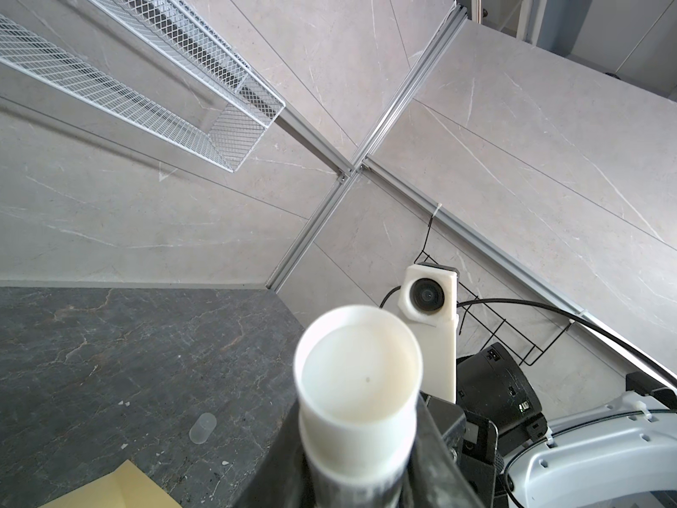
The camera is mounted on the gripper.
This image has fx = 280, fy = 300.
1. Estimate depth: the surface at <130, 470>. Round it.
13 in
2. Order the surface at <103, 69> and the surface at <251, 313> by distance to the camera: which is closest?
The surface at <103, 69>
3. From the camera's point of view, is the surface at <417, 51> or the surface at <235, 339> farther away?
The surface at <417, 51>
4. Which of the surface at <372, 277> and the surface at <657, 364> is the camera farther from?
The surface at <372, 277>
5. how far is it the surface at <657, 364> to the surface at <103, 69>
Round it.
39 in
6. How much is the distance from the surface at <372, 277> to the surface at <235, 339>? Round it.
15 in
